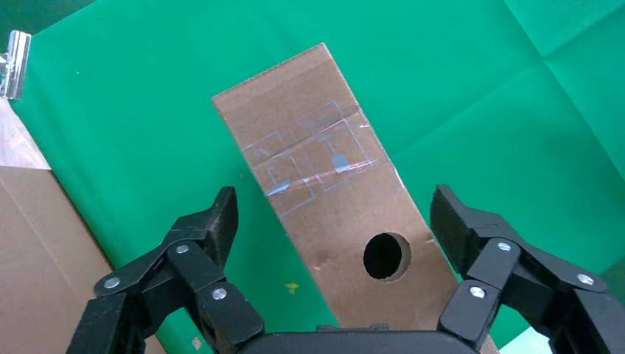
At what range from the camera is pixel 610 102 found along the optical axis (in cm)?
41.6

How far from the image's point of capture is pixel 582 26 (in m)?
0.41

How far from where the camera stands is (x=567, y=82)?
1.329 feet

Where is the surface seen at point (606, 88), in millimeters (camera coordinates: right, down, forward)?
(382, -121, 414)

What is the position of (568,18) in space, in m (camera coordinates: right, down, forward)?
(0.324, -0.207, 0.404)

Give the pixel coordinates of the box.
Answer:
(324, 199)

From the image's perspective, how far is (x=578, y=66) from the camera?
0.41m

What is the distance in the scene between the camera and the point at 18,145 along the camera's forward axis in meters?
0.32

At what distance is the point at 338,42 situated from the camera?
0.35 meters

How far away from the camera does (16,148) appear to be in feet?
1.04

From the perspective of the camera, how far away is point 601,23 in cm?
41.0
